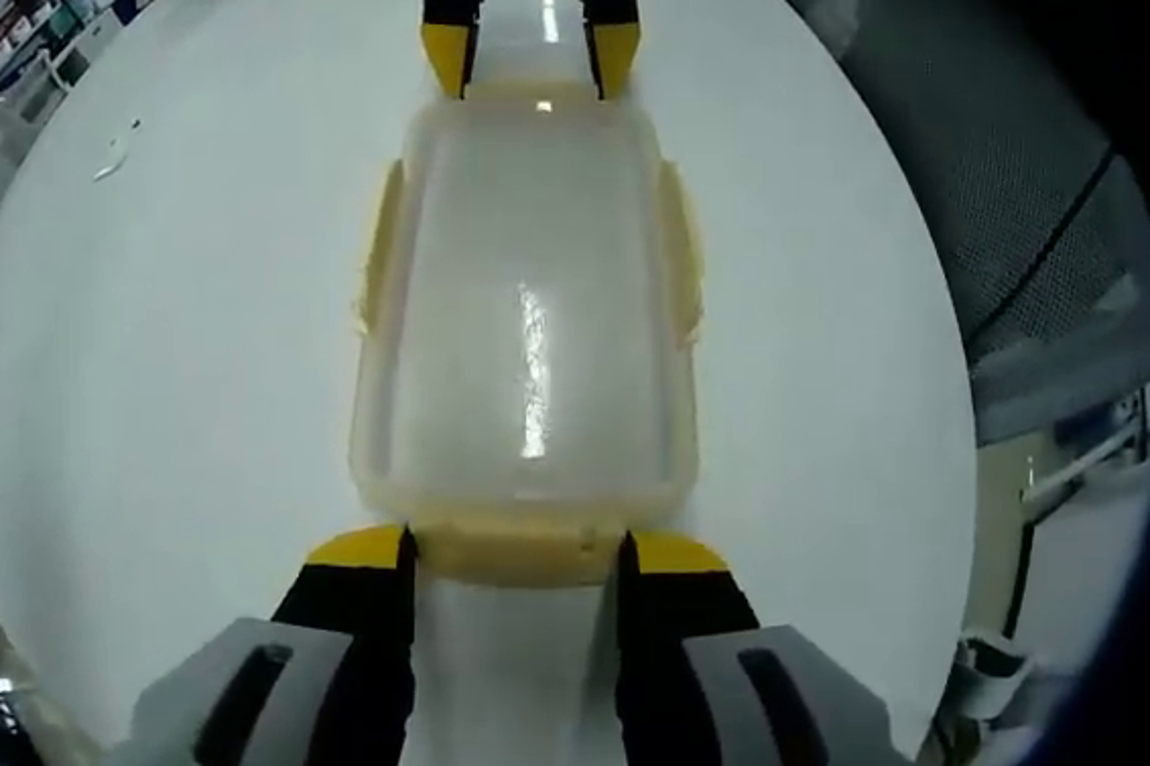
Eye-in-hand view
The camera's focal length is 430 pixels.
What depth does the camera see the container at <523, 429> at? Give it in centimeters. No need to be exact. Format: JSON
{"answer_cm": 13}
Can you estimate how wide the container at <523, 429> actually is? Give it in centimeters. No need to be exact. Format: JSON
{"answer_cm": 12}
